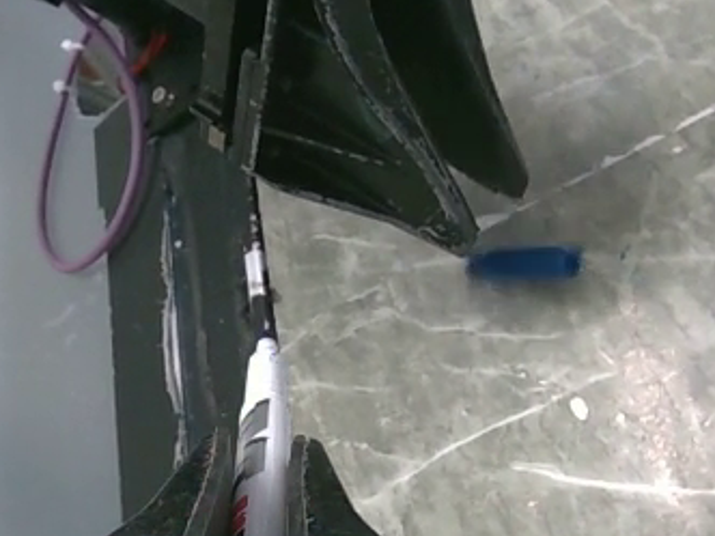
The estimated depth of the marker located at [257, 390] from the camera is 17 cm.
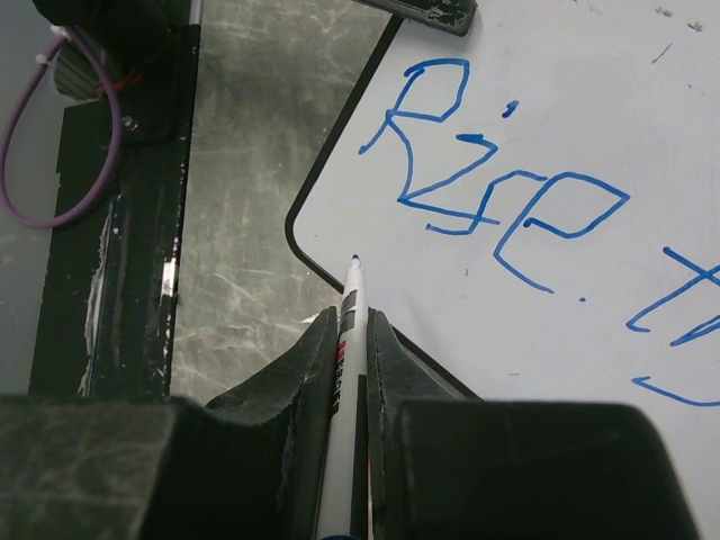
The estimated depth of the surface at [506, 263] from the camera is 22 cm.
